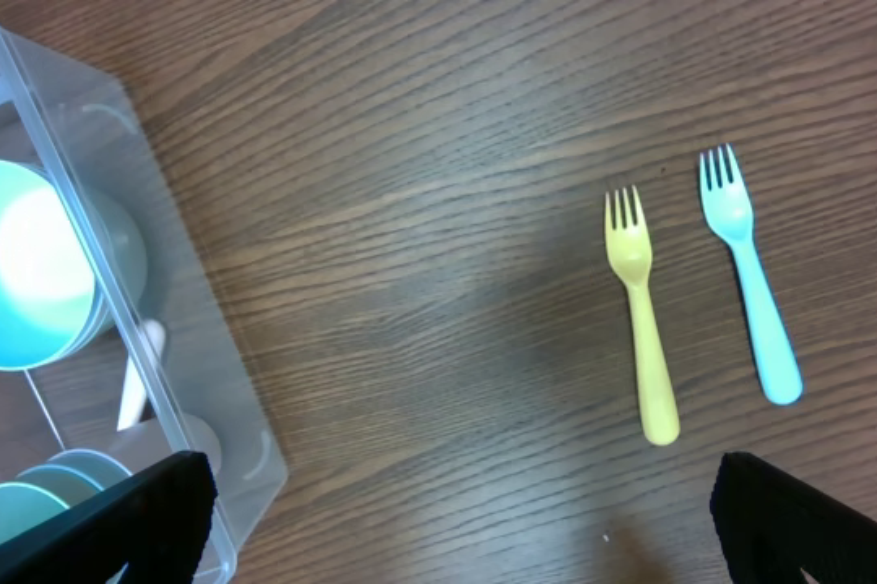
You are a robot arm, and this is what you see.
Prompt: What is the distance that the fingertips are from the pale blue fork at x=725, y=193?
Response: Estimated at 27.1 cm.

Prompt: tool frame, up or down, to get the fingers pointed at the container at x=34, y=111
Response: To aim directly at the container at x=34, y=111, the end effector must shift, in its own frame, up.

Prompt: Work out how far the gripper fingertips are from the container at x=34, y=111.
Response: The gap is 27.3 cm.

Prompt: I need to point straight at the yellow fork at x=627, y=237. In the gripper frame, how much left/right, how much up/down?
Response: The gripper should go 10.0 cm right and 2.9 cm down.

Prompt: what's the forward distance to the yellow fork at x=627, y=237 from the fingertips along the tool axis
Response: I'd say 22.3 cm.

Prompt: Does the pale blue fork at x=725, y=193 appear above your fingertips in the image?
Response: Yes.

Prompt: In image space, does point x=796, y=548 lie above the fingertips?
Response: No.

